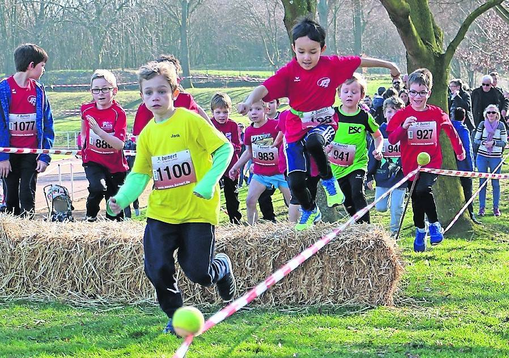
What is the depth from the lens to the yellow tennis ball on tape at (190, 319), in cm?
603.7
